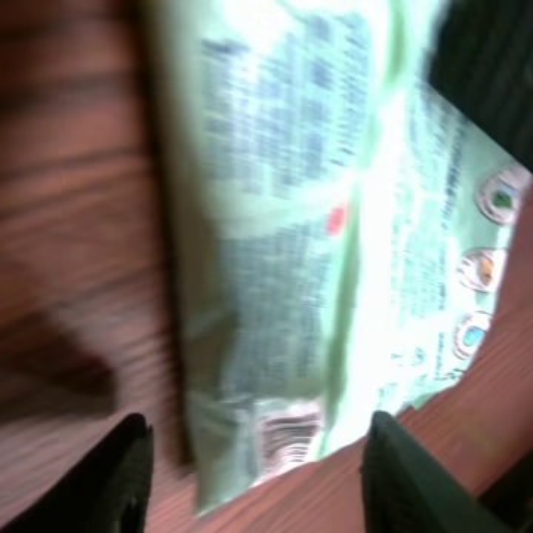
left or right for the teal packet
(A) right
(B) left
(A)
Depth estimate for the teal packet, please.
(A) 90 millimeters
(B) 41 millimeters
(A)
